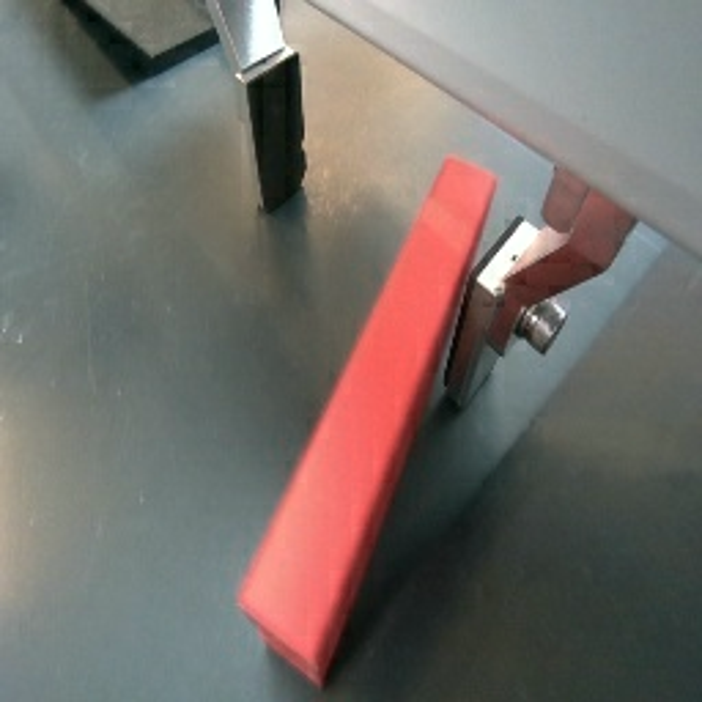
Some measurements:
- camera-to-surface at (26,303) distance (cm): 14.6
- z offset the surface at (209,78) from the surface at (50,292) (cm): 5.9
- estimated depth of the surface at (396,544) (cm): 11.2
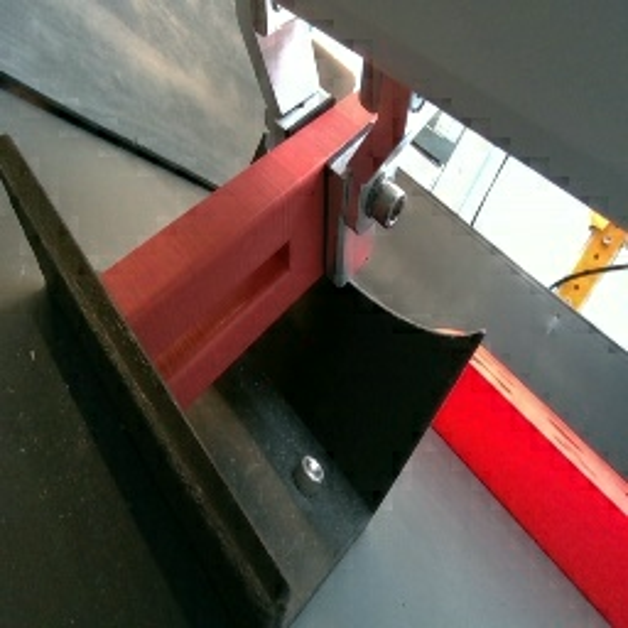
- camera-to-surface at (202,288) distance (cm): 10.2
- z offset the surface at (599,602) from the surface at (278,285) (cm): 12.4
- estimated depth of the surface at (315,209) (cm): 12.9
